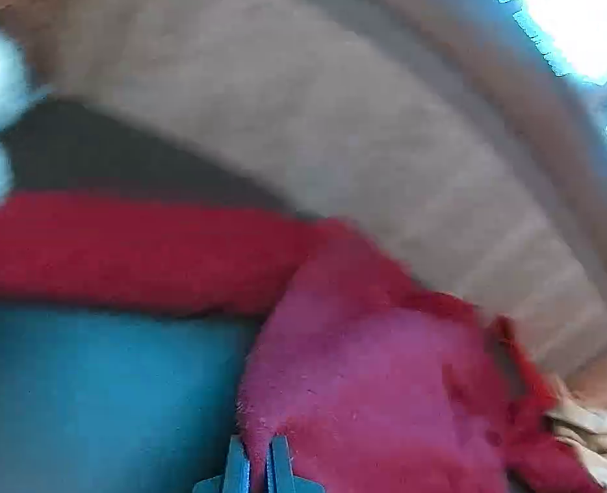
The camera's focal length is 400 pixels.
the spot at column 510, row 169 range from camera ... 601 millimetres
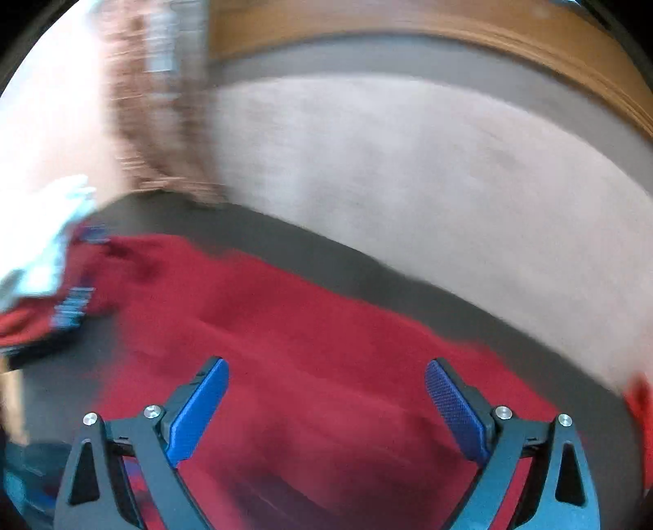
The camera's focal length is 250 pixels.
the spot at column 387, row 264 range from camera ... 376 millimetres
